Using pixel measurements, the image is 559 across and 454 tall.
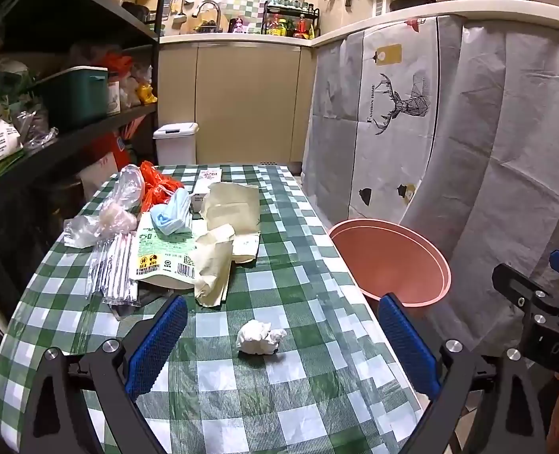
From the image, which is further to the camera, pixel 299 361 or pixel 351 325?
pixel 351 325

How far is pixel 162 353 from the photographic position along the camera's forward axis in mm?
80

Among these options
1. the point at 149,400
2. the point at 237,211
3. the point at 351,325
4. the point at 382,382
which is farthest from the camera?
the point at 237,211

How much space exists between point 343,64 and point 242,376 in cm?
98.2

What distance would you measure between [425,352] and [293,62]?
139.5 centimetres

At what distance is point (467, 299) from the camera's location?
0.368m

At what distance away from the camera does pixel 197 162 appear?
1295mm

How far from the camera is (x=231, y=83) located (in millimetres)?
1107

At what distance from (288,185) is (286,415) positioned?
467 mm

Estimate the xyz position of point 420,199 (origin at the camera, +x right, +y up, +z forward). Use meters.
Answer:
(0.300, 0.059, 0.457)

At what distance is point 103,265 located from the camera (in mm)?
241

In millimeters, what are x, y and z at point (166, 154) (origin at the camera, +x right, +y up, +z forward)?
(-516, 330, 992)

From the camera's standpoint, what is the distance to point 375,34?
1.715 ft

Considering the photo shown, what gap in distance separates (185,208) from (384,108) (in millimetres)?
595

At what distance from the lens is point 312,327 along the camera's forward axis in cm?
23.2

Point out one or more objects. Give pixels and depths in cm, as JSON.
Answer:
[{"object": "crumpled tissue", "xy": [260, 338], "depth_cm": 18.1}, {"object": "worktop", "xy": [303, 416], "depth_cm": 15.2}]

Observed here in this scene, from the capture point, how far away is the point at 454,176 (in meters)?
0.385

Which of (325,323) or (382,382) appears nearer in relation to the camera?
(382,382)
